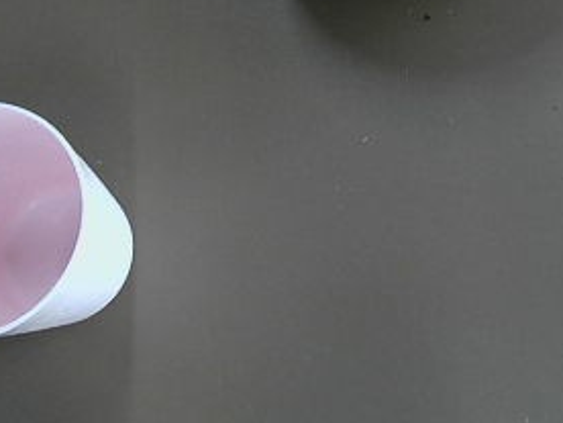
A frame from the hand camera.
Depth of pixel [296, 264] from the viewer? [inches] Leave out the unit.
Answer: 14.8
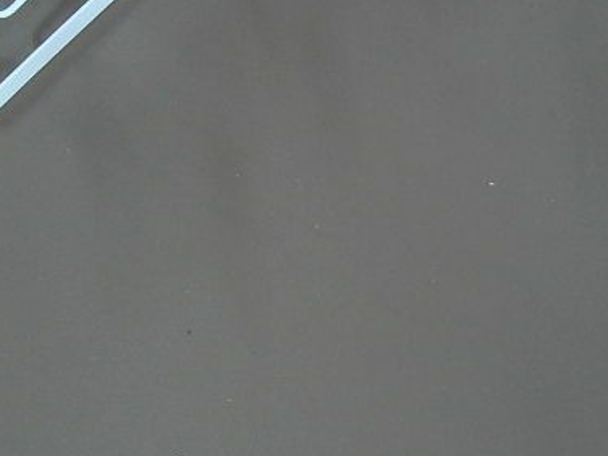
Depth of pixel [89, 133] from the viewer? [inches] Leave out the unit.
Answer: 14.9
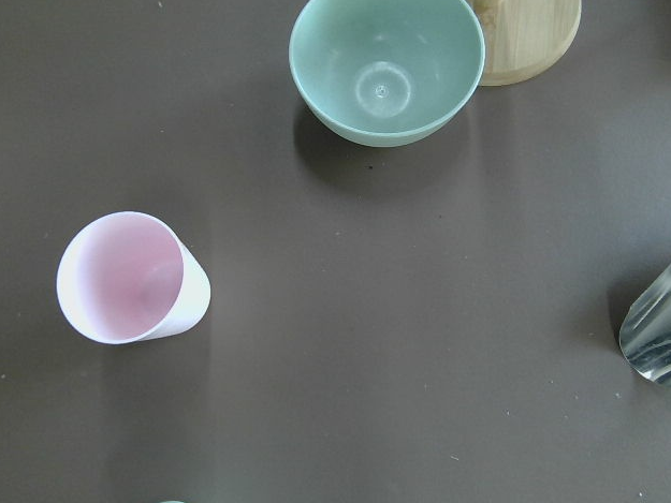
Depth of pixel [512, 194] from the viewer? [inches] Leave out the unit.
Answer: 14.6
